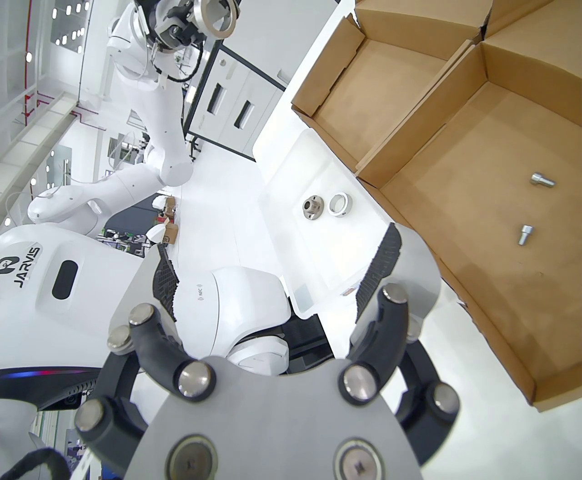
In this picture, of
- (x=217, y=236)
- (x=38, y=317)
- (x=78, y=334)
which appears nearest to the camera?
(x=38, y=317)

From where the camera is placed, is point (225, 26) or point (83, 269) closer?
point (225, 26)

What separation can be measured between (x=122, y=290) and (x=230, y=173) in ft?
9.506

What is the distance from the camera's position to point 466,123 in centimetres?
28.2

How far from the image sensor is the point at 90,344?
0.313 metres

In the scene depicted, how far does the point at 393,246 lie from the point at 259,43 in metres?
0.999

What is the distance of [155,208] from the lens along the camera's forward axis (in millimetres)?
4598

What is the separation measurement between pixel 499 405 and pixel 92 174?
25.697 feet

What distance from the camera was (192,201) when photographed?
439.7cm

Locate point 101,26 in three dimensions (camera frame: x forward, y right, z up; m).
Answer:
(4.524, -4.064, 4.666)

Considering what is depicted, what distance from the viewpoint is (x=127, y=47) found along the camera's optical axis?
12.99 inches

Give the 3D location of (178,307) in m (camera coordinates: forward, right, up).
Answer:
(0.426, -0.201, -0.150)

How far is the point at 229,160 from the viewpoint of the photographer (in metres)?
3.218

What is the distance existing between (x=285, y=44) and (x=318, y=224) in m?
0.794

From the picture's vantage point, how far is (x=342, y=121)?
478mm

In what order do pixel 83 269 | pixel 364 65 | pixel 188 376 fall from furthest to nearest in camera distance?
pixel 364 65
pixel 83 269
pixel 188 376

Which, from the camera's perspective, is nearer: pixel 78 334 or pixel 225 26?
pixel 225 26

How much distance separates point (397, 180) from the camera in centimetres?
34.9

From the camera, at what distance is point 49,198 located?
439mm

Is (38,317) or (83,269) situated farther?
(83,269)

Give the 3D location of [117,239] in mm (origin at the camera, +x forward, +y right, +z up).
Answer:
(3902, -2934, -162)

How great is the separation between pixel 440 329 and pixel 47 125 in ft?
26.934

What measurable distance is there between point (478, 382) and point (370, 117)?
442 millimetres
